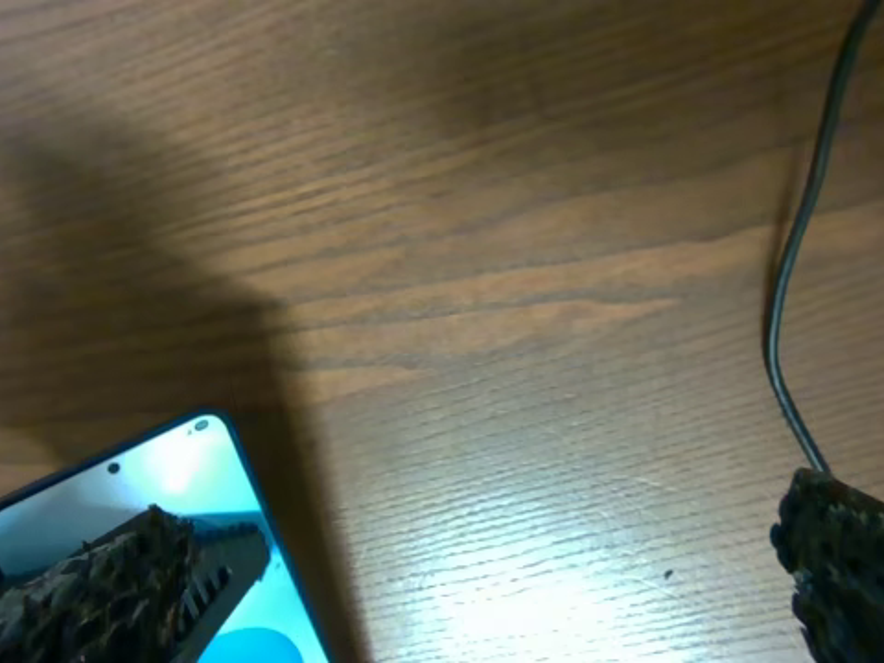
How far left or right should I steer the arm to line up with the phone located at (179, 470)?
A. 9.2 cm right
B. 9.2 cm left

B. 9.2 cm left

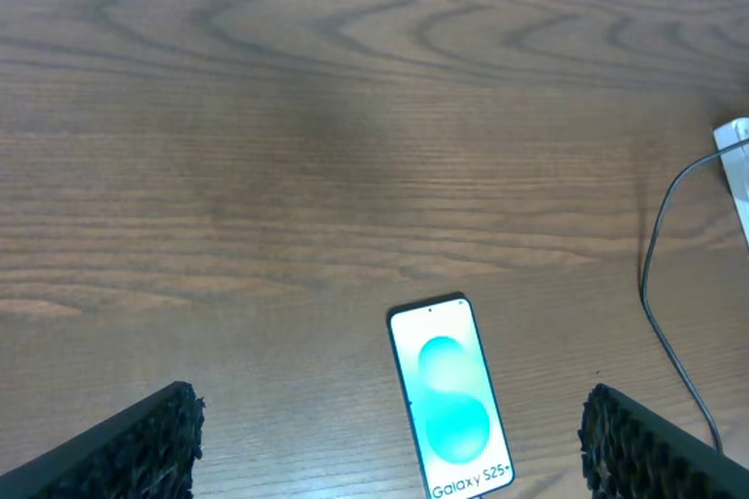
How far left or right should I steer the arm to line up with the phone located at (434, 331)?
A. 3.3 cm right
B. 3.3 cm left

A. 3.3 cm right

